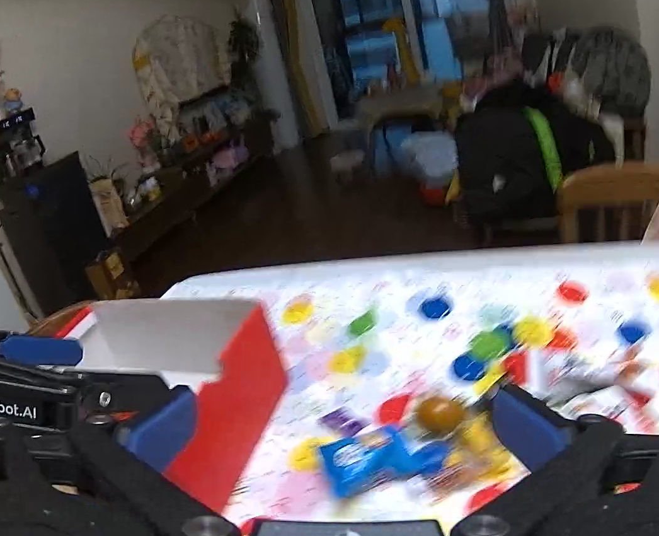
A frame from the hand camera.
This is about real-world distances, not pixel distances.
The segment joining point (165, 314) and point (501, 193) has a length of 63.6 inches.
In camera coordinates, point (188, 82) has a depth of 141.1 inches.
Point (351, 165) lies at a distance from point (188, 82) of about 62.0 inches.
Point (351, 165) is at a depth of 130.5 inches.
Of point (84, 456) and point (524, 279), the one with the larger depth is point (524, 279).
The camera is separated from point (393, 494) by 14.1 inches.
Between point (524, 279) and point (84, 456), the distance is 23.4 inches.
